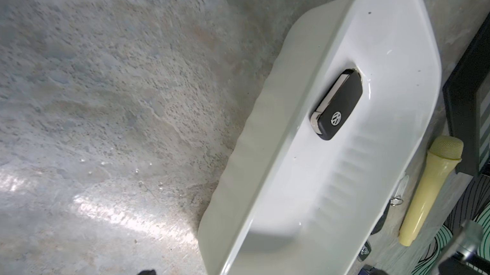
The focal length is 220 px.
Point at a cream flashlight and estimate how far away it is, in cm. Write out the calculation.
Position in the image: (428, 191)
Edges: (398, 234), (455, 137)
Apparent size = √((455 - 398)² + (234 - 137)²) = 113 px
Actual size ≈ 21.8 cm
Depth = focal length × actual size / apparent size = 220 × 21.8 / 113 = 42.4 cm
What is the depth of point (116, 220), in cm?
14.4
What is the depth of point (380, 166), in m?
0.226
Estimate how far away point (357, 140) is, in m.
0.247
